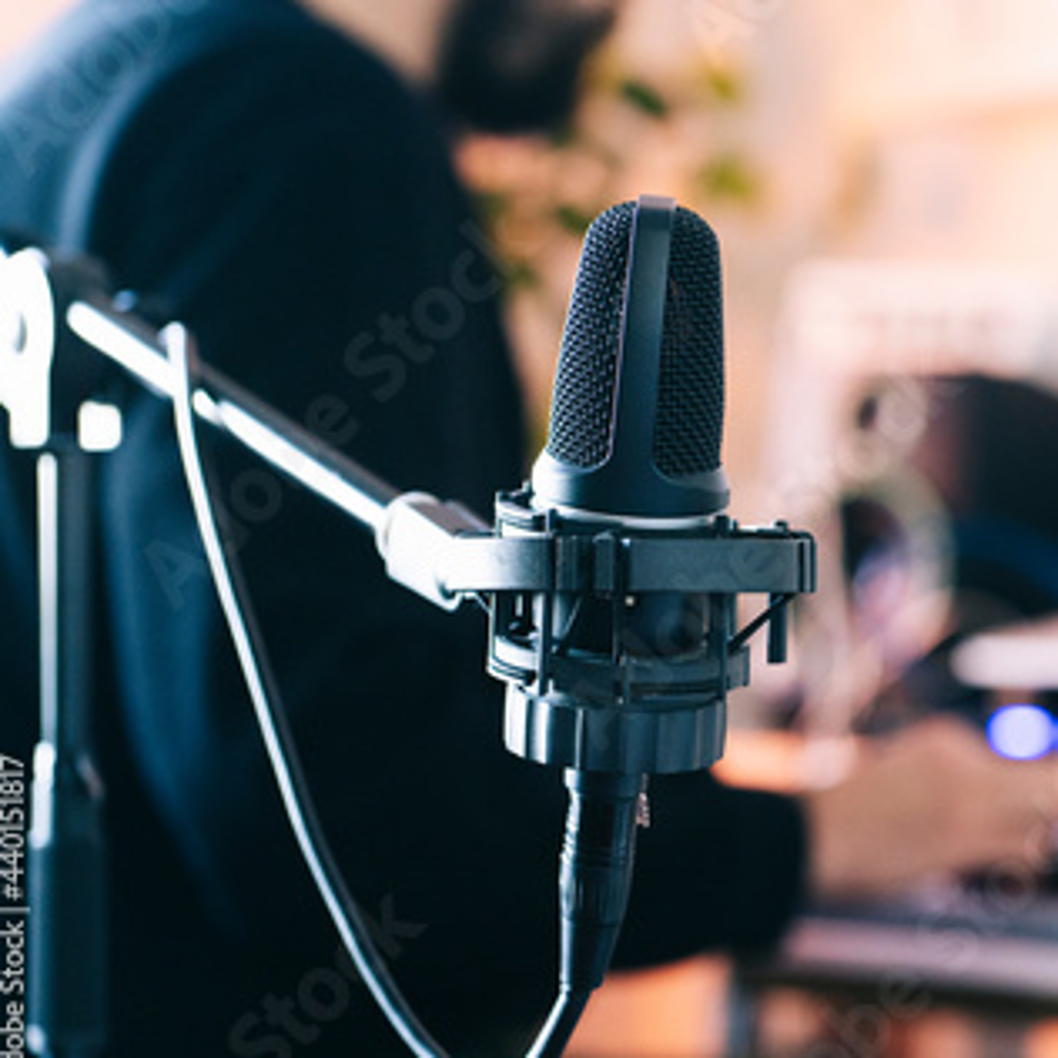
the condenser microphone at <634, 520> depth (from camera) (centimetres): 73.6
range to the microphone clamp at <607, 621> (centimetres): 74.0
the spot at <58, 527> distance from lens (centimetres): 88.7
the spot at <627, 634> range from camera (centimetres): 74.0
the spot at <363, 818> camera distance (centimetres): 115.6
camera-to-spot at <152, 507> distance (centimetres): 108.7
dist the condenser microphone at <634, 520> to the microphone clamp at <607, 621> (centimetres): 3.0
